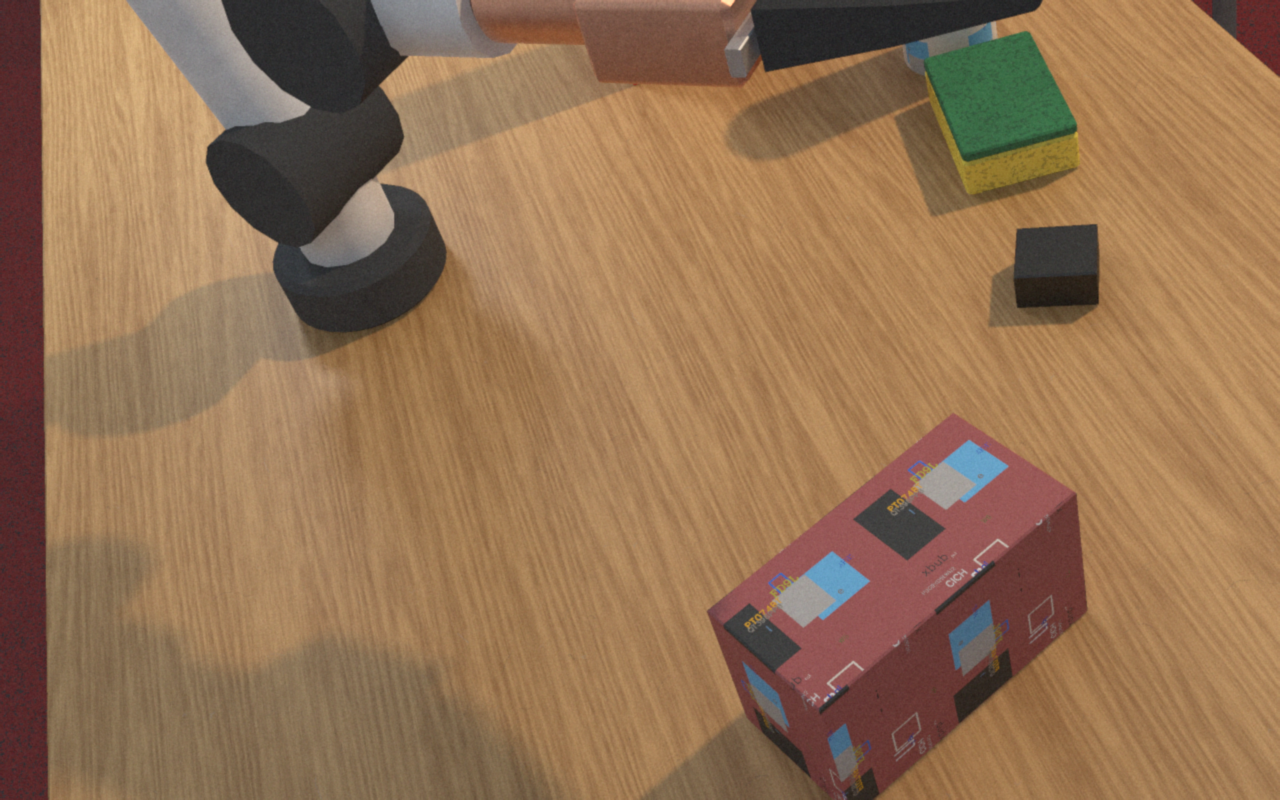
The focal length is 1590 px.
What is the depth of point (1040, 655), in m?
0.63
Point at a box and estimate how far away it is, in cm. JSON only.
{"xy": [904, 608], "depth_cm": 57.2}
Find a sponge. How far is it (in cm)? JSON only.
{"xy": [1001, 113], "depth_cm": 82.4}
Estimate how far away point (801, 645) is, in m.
0.57
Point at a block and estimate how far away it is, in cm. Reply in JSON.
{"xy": [1057, 266], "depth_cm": 74.8}
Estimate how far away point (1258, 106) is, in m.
0.82
